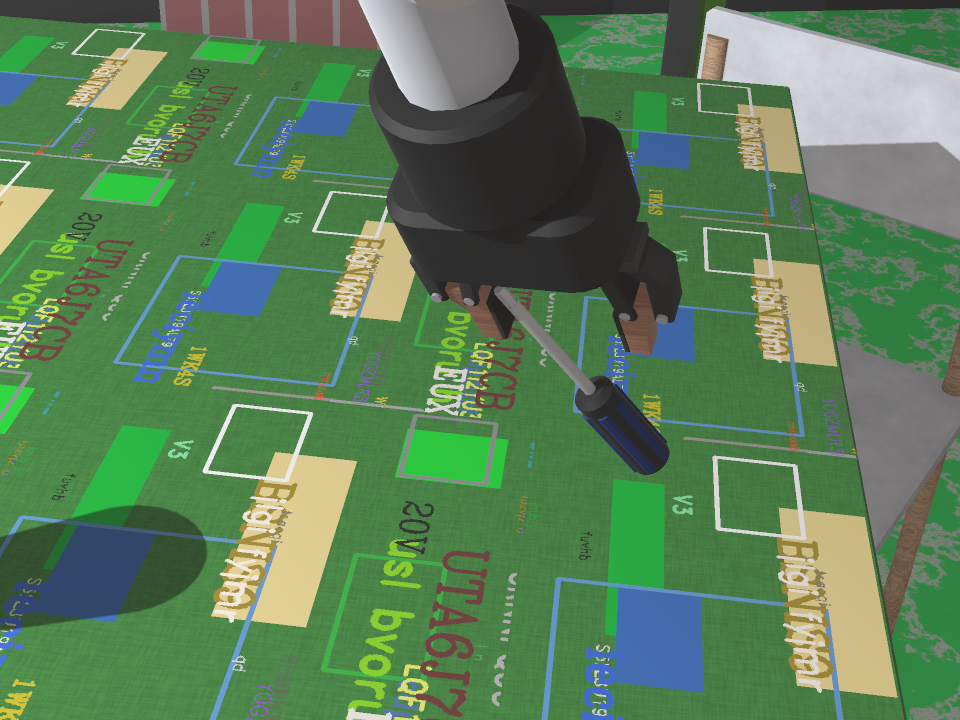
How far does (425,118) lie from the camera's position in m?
0.449

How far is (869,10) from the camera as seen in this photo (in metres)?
4.270

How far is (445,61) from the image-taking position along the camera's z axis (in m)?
0.431

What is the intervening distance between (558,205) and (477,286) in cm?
9.1

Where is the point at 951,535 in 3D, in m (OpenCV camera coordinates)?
(0.748, 0.278, 2.201)

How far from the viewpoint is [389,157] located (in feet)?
4.029

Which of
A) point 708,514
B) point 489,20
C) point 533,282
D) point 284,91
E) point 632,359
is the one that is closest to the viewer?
point 489,20

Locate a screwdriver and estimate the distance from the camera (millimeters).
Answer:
(601, 402), 616 millimeters

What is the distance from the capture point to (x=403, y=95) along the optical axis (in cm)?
45.8

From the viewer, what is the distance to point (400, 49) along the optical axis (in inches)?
16.93

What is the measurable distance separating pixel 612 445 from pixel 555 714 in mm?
154

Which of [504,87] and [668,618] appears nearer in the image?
[504,87]

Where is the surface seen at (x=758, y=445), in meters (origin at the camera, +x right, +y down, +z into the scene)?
(0.181, 0.055, 0.900)

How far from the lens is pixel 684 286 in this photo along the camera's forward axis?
1.065 metres

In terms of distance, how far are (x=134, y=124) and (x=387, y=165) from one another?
9.47 inches

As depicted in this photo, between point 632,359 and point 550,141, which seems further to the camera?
point 632,359

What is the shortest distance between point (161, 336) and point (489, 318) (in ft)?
1.477

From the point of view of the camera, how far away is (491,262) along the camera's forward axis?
0.504 metres
